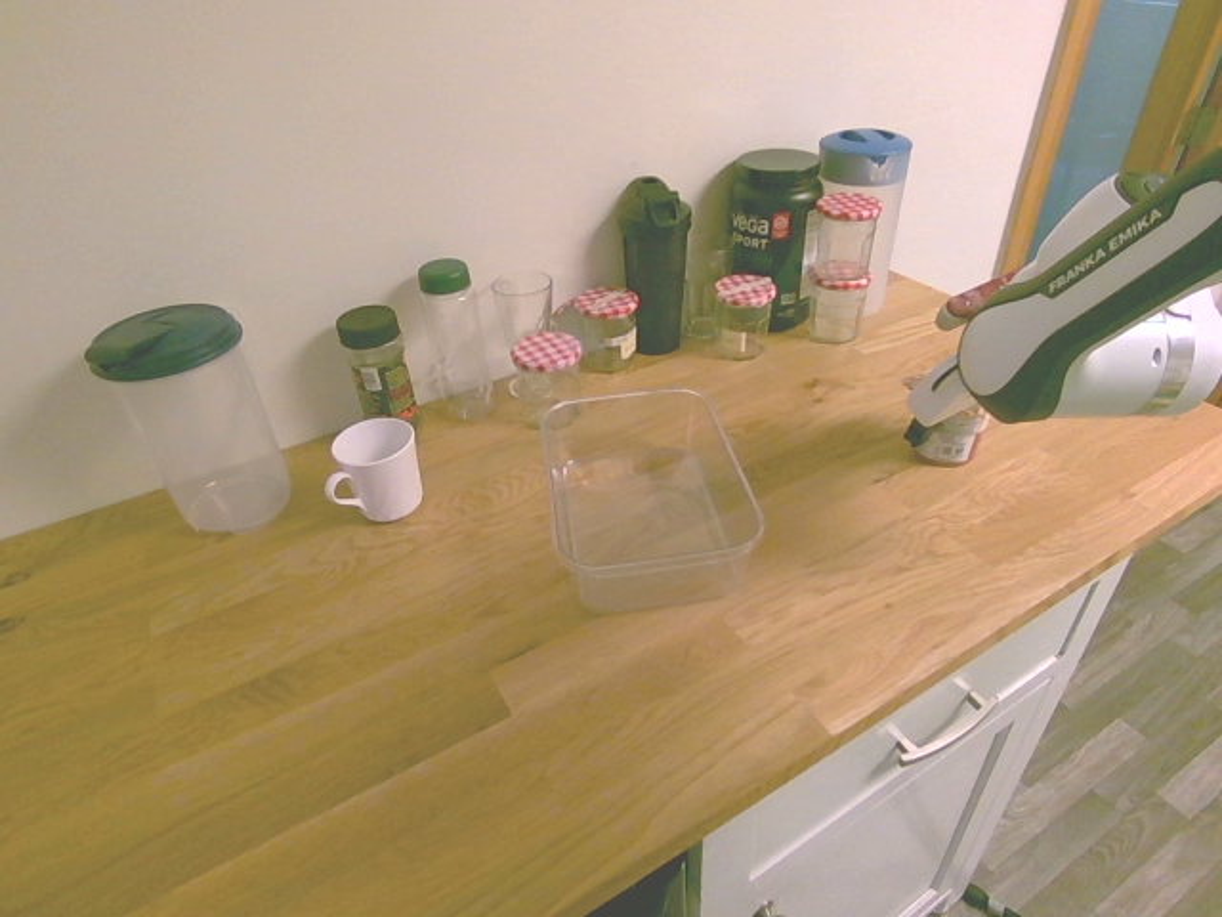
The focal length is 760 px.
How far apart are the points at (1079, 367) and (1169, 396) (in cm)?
8.6
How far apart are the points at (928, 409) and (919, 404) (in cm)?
1.1
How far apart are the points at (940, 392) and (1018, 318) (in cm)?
17.2
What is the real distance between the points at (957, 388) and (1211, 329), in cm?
18.7
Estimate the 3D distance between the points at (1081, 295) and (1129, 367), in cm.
8.4
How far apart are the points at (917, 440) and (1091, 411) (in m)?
0.272
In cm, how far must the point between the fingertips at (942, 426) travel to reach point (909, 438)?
4.9
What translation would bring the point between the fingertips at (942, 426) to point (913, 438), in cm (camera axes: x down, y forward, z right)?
1.4, -2.6, -4.2
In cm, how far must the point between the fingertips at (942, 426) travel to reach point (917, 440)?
5.3
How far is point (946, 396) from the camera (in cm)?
68.3
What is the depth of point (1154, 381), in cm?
52.4
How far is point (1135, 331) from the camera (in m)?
0.517
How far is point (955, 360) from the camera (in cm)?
67.6
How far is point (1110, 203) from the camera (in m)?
0.544
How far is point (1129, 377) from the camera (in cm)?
52.1
